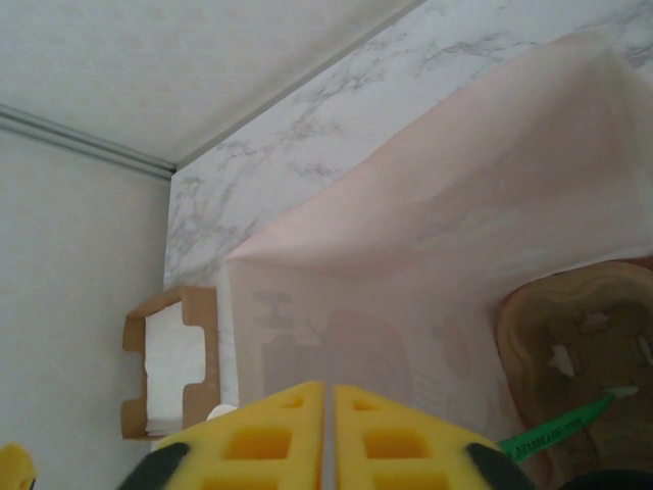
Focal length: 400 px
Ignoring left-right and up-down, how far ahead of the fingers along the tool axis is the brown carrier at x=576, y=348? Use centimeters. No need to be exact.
about 16 cm
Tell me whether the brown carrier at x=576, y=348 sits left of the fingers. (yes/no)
no
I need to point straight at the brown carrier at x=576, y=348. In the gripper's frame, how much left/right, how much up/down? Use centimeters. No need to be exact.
right: 17 cm; down: 11 cm
